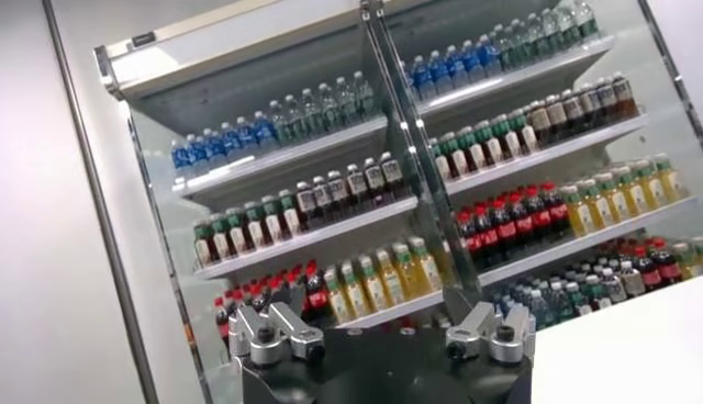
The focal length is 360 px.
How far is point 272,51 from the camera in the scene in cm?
138.0

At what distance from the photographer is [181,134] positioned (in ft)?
5.36

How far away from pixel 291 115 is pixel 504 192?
974mm

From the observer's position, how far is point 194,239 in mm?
1405

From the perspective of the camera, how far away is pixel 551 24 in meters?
1.49

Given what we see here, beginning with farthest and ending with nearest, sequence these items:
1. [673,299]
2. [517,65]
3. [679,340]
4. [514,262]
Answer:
[517,65] > [514,262] > [673,299] > [679,340]

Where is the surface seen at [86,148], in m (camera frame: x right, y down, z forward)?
(-1.516, -0.337, 2.049)

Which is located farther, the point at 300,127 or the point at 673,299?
the point at 300,127

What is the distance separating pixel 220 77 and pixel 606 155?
180.1cm

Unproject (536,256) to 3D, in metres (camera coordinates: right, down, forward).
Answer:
(0.682, 0.179, 1.330)

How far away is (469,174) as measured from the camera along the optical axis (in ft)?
4.64

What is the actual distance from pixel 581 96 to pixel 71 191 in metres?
2.59

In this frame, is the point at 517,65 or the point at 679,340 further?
the point at 517,65

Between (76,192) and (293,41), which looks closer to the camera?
(293,41)

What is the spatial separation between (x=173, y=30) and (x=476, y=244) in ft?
4.47

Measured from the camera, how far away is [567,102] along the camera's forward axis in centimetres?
143.1

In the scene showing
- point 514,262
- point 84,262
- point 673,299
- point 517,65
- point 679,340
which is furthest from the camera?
point 84,262

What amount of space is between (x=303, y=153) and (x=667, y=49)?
1382 millimetres

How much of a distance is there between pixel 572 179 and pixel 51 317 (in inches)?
107.32

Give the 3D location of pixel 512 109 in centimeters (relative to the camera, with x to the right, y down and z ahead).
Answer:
(75.6, -46.3, 169.7)

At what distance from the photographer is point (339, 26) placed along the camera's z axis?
139.0 cm

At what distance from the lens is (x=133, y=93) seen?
1.32m

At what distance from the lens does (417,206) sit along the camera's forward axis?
1.40 meters
